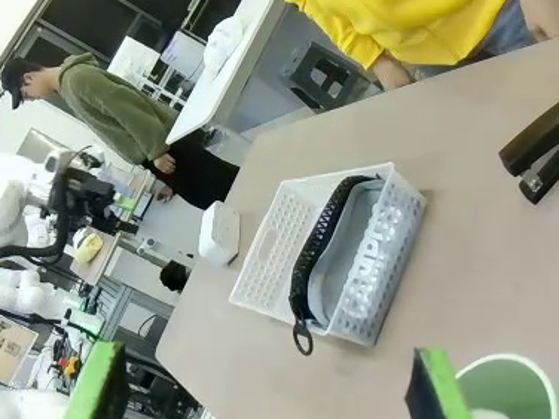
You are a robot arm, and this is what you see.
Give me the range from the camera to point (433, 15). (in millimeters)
739 mm
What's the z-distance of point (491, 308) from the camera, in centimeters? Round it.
52 cm
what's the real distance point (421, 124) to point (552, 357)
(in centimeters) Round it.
46 cm
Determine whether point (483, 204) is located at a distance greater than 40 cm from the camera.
yes
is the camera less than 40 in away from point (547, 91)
yes
